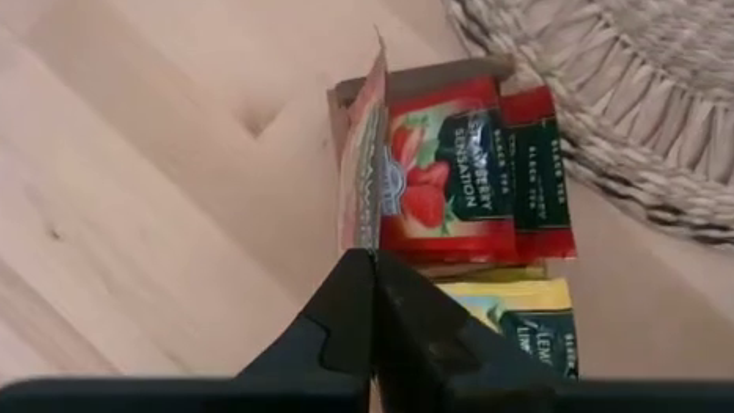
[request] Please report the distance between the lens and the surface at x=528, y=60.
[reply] 26 centimeters
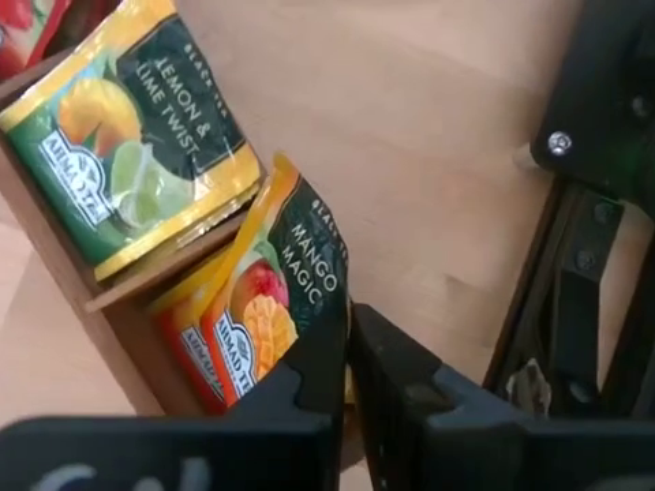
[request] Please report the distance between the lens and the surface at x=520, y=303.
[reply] 20 centimeters
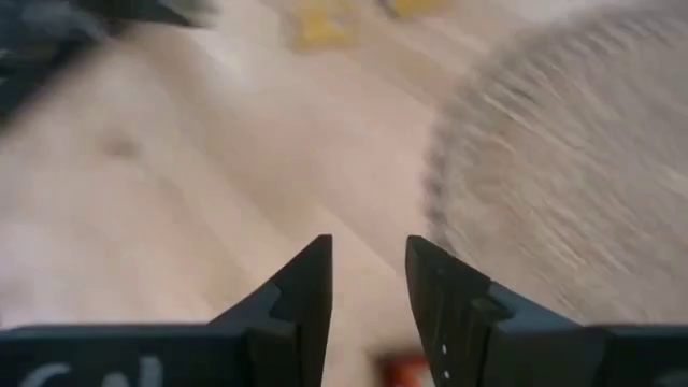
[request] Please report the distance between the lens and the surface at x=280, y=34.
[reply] 42 centimeters
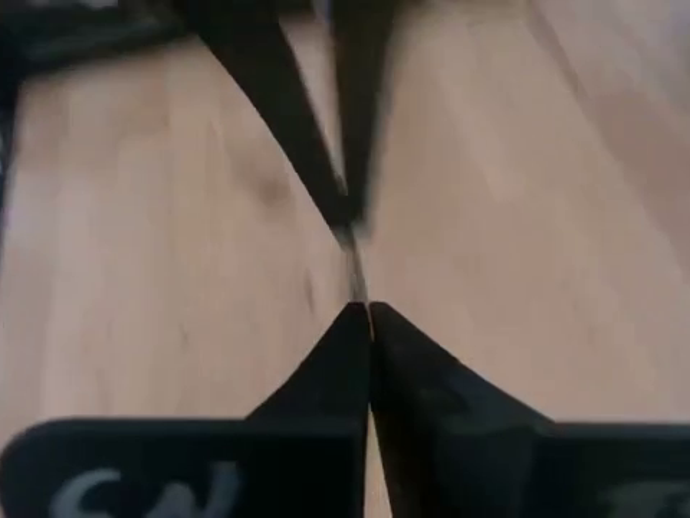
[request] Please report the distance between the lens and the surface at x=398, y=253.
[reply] 33 centimeters
